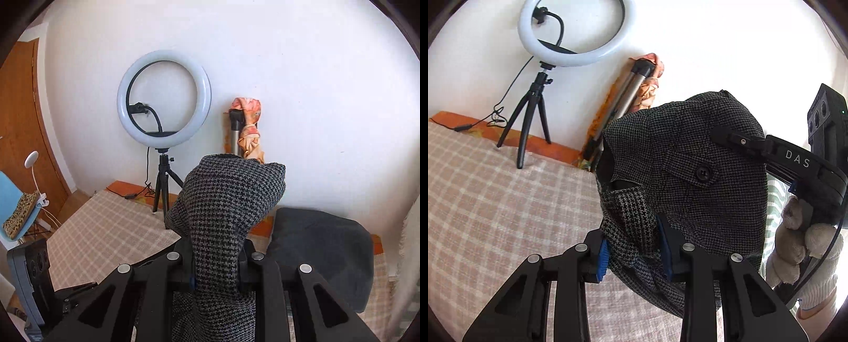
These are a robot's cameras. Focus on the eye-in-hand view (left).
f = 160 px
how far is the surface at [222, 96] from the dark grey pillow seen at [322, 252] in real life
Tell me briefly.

About 0.397 meters apart.

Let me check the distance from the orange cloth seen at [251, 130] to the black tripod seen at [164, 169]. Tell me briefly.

Around 0.235 meters.

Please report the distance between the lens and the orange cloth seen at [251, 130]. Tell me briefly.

I'd say 0.273 meters.

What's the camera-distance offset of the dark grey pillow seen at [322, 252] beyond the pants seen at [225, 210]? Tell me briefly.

It's 0.176 meters deeper.

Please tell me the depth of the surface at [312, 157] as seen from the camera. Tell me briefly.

Roughly 0.300 meters from the viewpoint.

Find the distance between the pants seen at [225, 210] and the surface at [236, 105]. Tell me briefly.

0.250 meters or so.

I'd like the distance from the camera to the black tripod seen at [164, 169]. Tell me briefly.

I'd say 0.398 meters.

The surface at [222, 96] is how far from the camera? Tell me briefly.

Looks like 0.312 meters.

